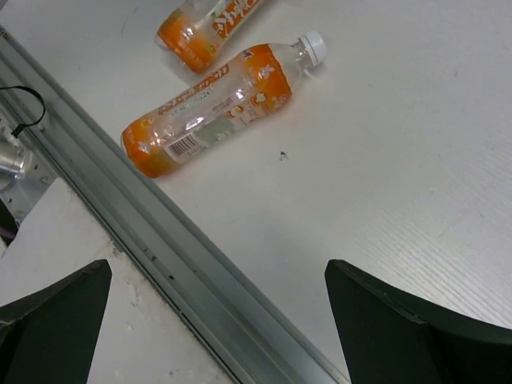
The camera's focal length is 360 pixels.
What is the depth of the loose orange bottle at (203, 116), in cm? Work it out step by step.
Real span ≈ 22.8 cm
Edges: (133, 163), (322, 39)
Apparent span = sqrt((322 - 133)^2 + (163 - 39)^2) = 226 px
Distance from the camera = focal length * real span / apparent span = 360 * 22.8 / 226 = 36.3 cm
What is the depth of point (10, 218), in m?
0.497
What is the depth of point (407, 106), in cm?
33.3
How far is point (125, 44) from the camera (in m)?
0.481
